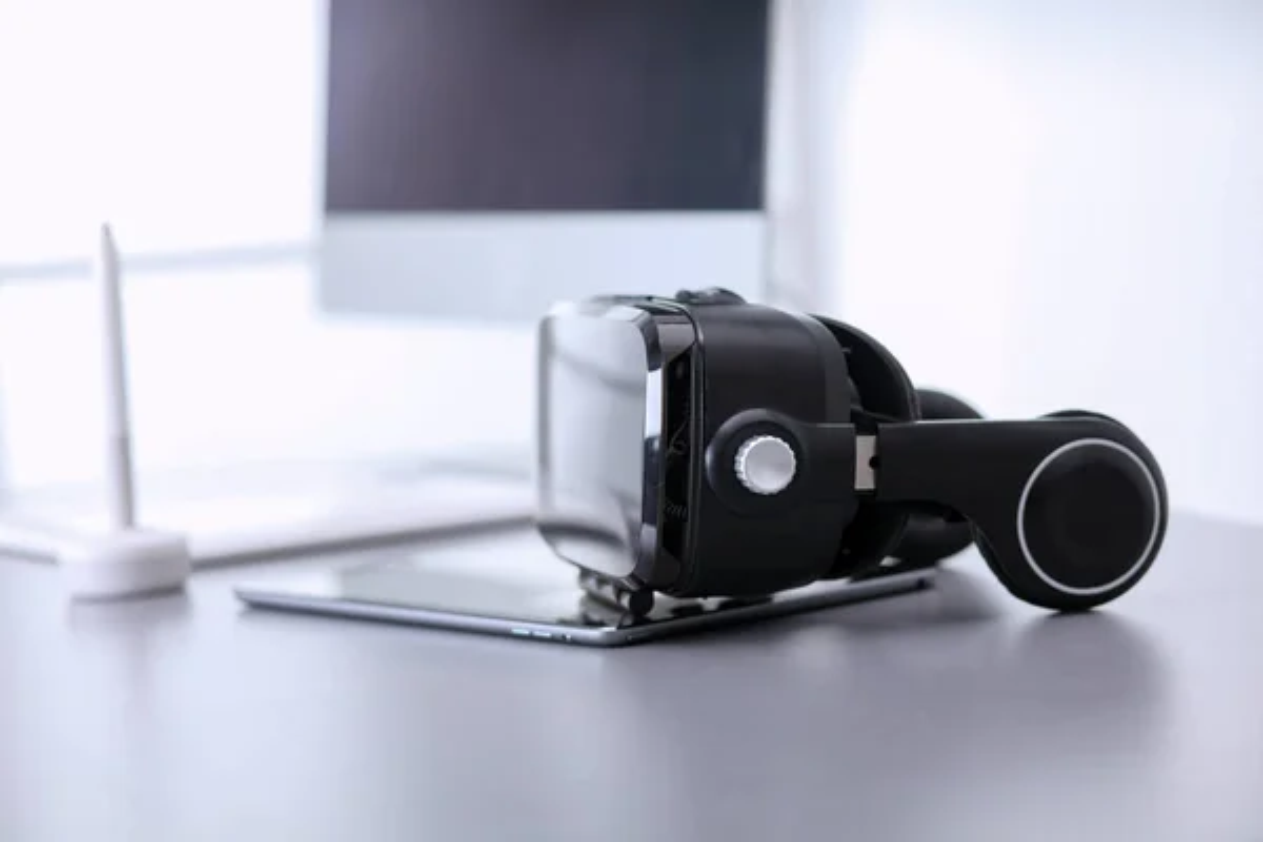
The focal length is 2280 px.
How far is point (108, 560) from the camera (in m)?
0.94
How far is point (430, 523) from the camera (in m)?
1.09
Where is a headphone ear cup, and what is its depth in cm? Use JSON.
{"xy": [935, 520], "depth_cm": 92.3}
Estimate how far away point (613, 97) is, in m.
1.20
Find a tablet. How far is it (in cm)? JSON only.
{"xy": [527, 594], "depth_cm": 89.5}
